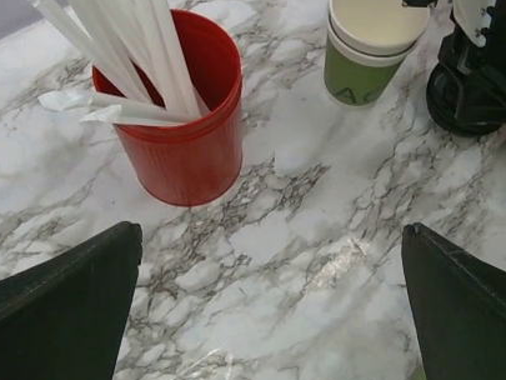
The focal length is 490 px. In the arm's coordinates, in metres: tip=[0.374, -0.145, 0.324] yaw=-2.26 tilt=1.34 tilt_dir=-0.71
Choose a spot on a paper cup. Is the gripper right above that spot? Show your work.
Paper cup: pixel (369, 18)
Spot straight below the gripper: (257, 354)
Error right in the image ~ 0.090 m
Error up in the image ~ 0.268 m
Image right, in the arm's axes = (cos(yaw), sin(yaw)) = (cos(-2.26), sin(-2.26)) = (-0.636, -0.772)
Image up, in the arm's axes = (-sin(yaw), cos(yaw)) = (0.772, -0.636)
Move = error right * image right + error up * image up = 0.090 * (-0.636, -0.772) + 0.268 * (0.772, -0.636) = (0.150, -0.240) m
Goal = tip + move = (0.374, -0.145) + (0.150, -0.240) = (0.524, -0.385) m
Distance to move = sqrt(0.150**2 + (-0.240)**2) = 0.283 m
Lined up (within 0.02 m)? 0.283 >= 0.02, so no
